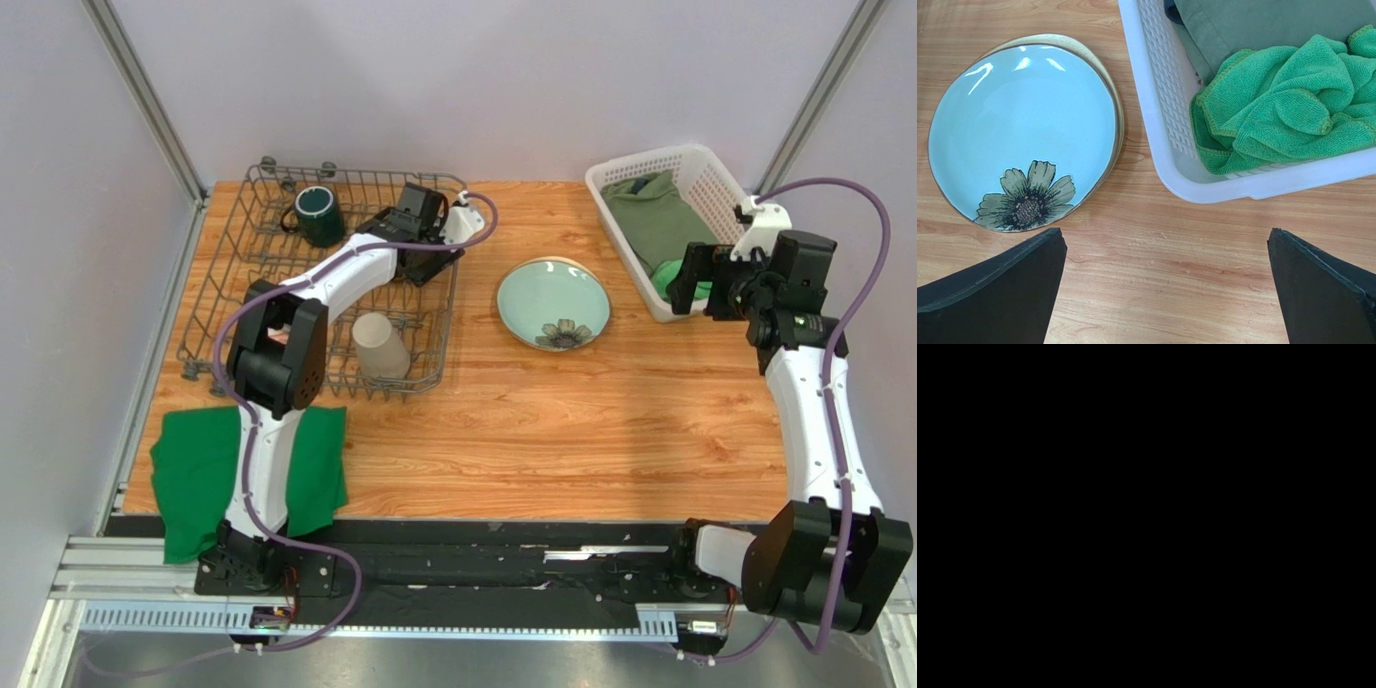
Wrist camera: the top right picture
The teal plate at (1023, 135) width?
8 inches.
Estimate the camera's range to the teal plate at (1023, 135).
15 inches.
